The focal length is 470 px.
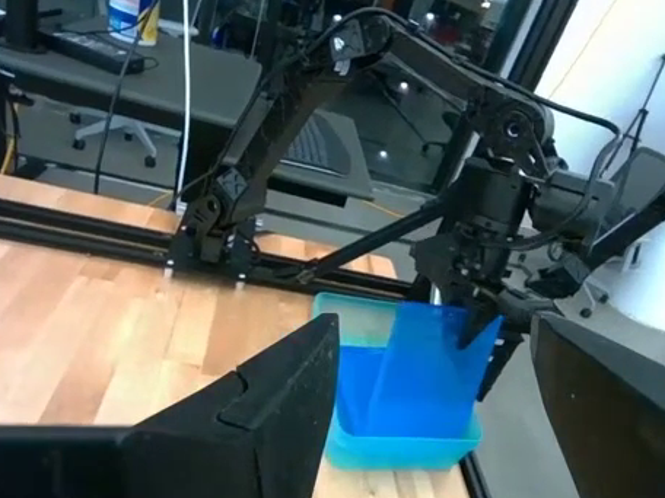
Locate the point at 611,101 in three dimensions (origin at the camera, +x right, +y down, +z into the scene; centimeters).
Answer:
(212.3, -112.8, 337.2)

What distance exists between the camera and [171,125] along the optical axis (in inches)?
39.56

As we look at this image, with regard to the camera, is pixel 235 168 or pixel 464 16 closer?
pixel 235 168

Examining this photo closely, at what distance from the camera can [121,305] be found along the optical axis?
67.7cm

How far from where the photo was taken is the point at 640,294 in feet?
10.066

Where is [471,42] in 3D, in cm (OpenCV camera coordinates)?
(111.8, -165.4, 367.7)

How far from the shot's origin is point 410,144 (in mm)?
3876

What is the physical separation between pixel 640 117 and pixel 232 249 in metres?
3.752

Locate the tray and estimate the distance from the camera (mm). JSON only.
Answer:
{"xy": [355, 441], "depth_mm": 522}

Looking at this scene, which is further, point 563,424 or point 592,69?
point 592,69

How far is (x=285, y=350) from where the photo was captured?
8.5 centimetres

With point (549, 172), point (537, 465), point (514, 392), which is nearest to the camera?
point (549, 172)

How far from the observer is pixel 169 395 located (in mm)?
572

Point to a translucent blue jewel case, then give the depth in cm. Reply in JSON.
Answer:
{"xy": [420, 364], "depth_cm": 54.4}

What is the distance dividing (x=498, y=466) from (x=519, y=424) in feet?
0.995

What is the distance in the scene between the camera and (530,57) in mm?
622

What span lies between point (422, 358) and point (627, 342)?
9.497 ft

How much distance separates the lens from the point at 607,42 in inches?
125.78

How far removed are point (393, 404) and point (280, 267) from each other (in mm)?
350
